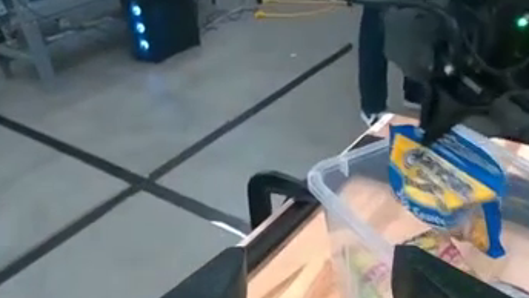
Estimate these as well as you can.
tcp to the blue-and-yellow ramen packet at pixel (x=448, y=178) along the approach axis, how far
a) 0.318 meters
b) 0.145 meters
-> a) 0.318 meters
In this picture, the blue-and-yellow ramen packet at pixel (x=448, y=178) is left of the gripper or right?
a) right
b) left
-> a) right
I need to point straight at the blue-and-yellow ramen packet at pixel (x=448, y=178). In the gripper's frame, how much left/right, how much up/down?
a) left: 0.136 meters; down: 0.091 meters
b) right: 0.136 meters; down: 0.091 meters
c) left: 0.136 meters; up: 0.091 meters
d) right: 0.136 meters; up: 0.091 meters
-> b) right: 0.136 meters; down: 0.091 meters
